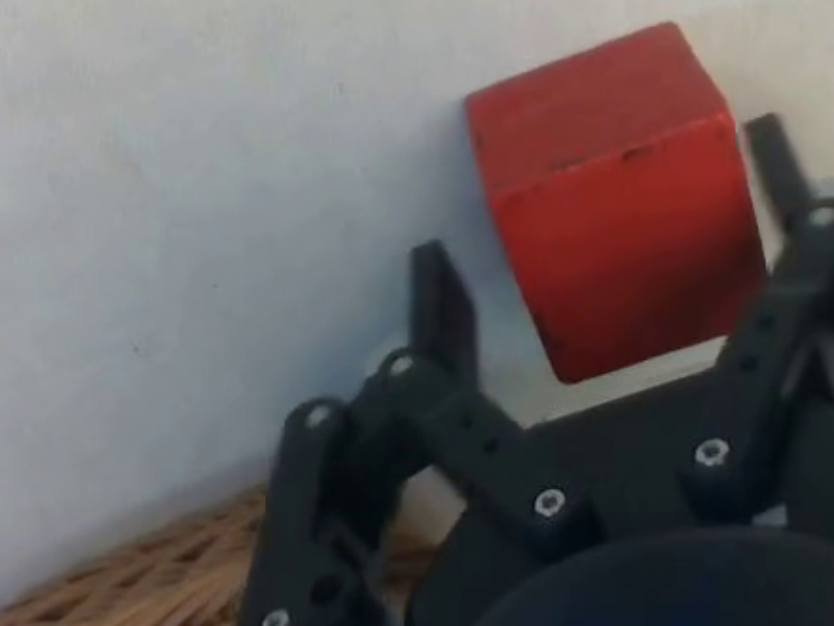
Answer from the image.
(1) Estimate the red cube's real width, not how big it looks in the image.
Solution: 0.047 m.
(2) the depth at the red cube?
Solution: 0.218 m.
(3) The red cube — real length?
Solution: 0.068 m.
